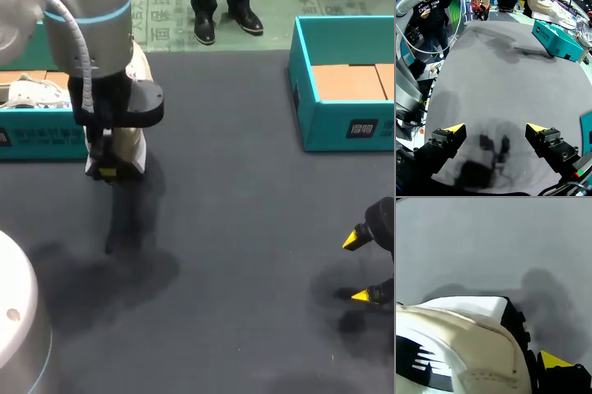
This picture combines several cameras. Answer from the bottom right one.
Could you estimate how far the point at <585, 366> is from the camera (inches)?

12.4 in

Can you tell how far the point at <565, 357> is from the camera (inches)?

12.8 in

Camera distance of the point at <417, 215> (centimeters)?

37.6 cm

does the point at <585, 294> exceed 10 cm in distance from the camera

yes

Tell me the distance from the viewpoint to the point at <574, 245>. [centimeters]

30.9 cm

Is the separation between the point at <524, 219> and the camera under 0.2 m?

no

